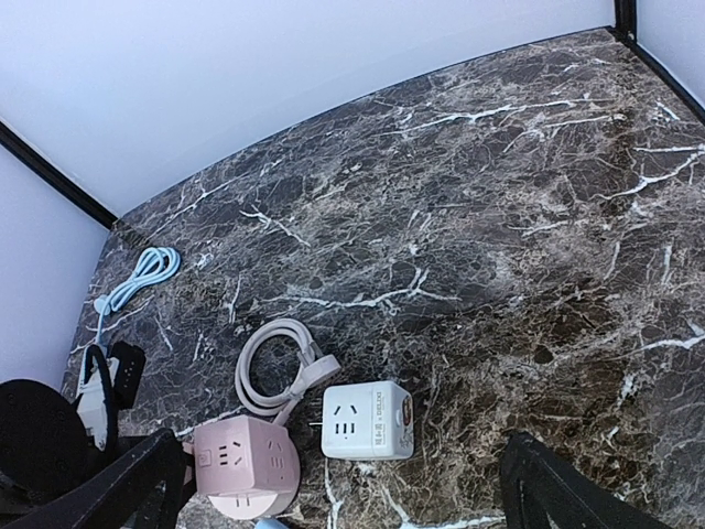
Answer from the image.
hand lateral shift for the white adapter at (368, 418) (centimeters; positive means right) ... +1.8
approach-axis distance from fingertips to the white adapter at (368, 418) (centimeters) ... 12.2
